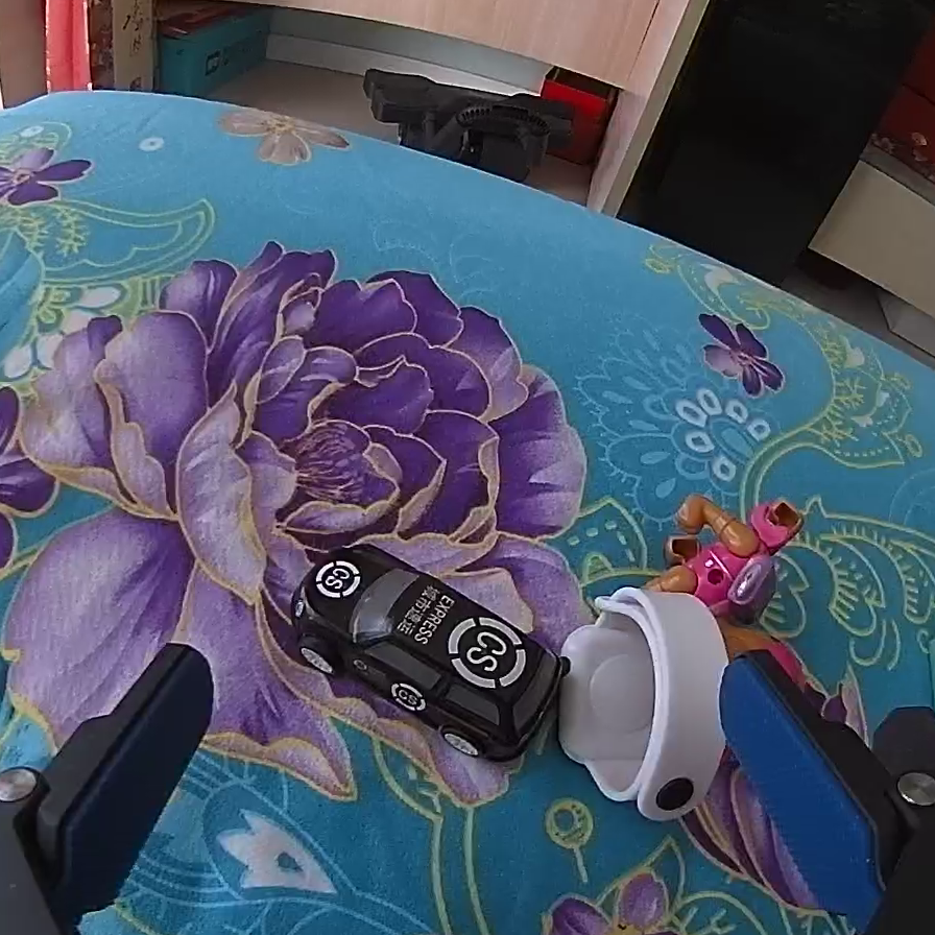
longest side of the black toy car near (430,657) ... 2.8 inches.
depth reading for the black toy car near (430,657) ... 5.7 inches.
